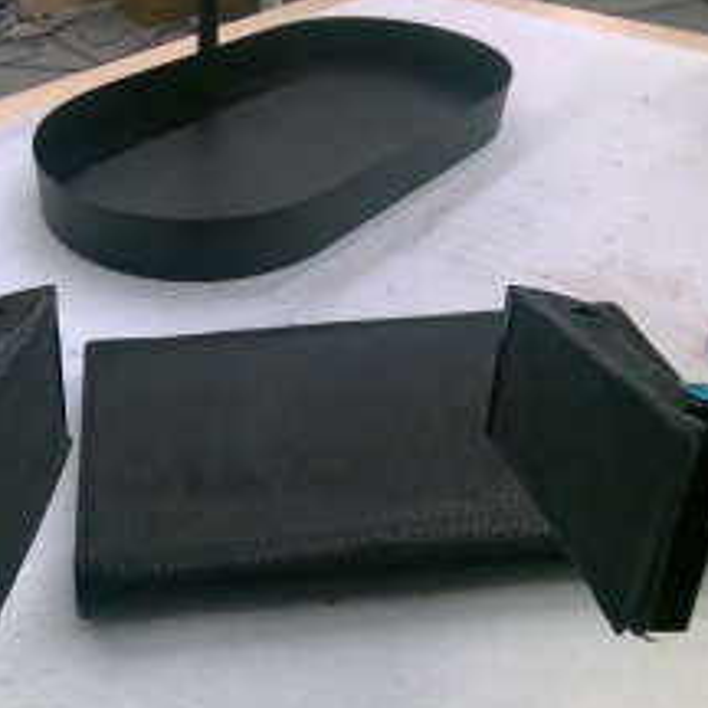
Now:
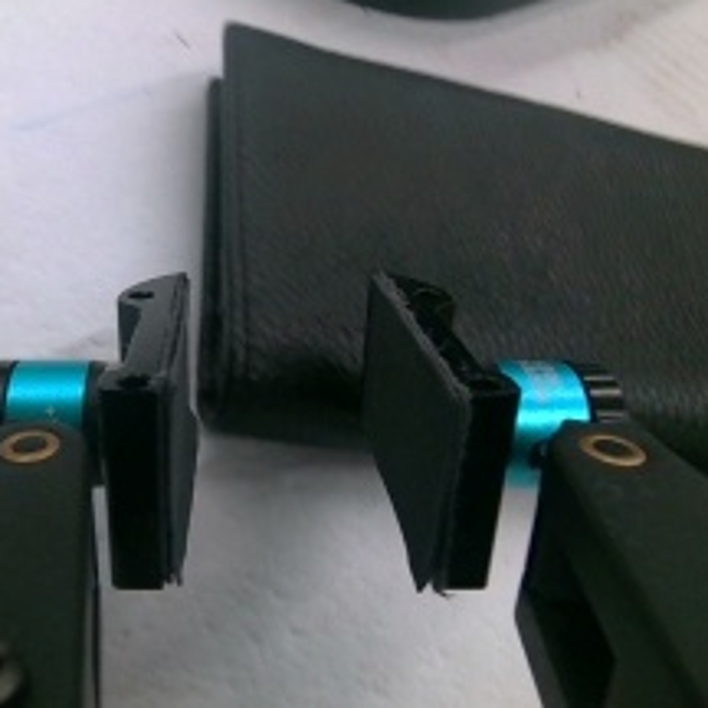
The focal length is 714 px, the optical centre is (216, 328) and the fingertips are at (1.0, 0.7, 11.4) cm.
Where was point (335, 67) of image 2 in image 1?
[166, 349]
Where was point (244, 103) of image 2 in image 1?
[95, 397]
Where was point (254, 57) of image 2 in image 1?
[103, 362]
